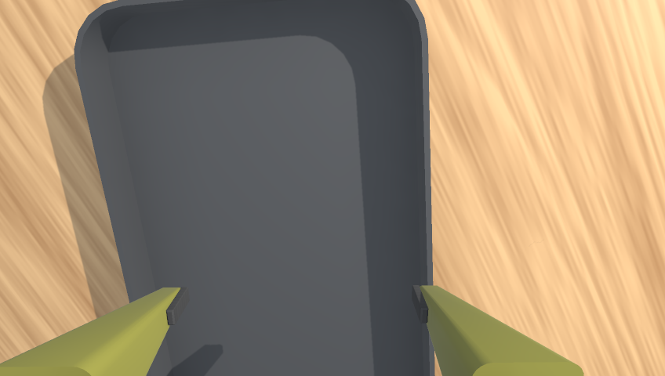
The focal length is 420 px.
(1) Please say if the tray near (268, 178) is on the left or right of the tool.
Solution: I'd say left.
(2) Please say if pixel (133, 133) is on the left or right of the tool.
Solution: I'd say left.
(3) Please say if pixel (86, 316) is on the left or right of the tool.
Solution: I'd say left.
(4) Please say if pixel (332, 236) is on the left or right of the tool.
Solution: I'd say right.
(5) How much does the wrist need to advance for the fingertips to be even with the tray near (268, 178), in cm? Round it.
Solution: Something like 8 cm.
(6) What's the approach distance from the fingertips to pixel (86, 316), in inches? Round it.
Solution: 3 in in the pointing direction.
